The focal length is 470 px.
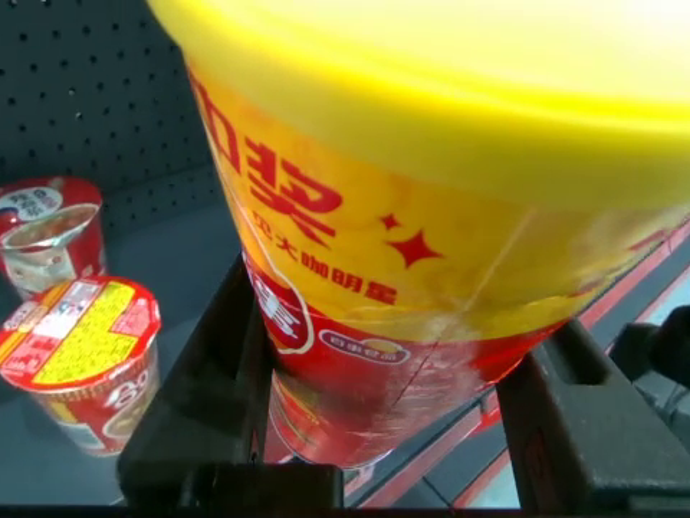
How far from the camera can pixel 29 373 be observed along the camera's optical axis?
0.837ft

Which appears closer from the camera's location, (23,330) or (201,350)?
(201,350)

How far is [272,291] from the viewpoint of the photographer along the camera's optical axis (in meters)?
0.068

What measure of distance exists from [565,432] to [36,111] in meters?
0.474

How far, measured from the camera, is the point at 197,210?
56.2cm

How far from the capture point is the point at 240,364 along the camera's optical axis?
8.1 cm

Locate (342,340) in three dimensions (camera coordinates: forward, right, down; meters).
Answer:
(0.068, 0.000, 0.012)

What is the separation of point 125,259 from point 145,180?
89mm

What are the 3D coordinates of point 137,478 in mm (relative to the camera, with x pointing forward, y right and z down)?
(64, -29, 30)

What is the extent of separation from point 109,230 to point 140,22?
0.683ft

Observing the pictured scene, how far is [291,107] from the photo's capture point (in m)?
0.039

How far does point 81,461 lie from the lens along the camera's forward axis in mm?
321

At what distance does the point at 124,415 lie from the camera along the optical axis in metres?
0.295

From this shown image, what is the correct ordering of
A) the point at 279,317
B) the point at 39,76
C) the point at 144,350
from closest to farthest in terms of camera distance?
the point at 279,317, the point at 144,350, the point at 39,76

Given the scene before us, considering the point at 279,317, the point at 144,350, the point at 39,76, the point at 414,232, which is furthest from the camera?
the point at 39,76

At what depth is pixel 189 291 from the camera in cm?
46.0

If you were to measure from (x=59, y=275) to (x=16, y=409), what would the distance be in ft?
0.341

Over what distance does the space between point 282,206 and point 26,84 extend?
45.0 cm

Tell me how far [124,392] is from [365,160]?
289 millimetres

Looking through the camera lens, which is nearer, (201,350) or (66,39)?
(201,350)

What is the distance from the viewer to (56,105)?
1.353 feet

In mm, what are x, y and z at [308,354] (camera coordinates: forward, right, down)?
(76, -6, 15)
